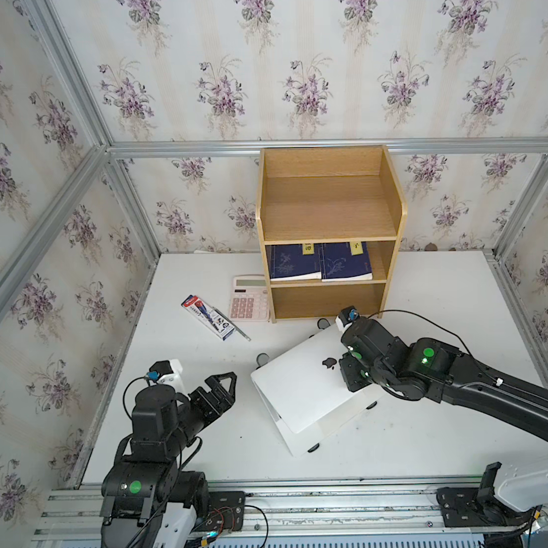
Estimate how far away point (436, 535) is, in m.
0.725
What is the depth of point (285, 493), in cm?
77.7
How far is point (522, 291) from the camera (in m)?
1.177
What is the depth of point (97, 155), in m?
0.900
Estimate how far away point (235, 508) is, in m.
0.744
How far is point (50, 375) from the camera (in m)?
0.787
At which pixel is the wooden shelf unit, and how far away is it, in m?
(353, 196), 0.915 m
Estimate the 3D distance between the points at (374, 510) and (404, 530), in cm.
6.6
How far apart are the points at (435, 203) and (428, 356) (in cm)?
75.5
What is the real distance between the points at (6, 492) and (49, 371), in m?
0.228
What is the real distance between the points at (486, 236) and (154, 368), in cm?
110.6
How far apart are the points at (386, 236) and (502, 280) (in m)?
0.586
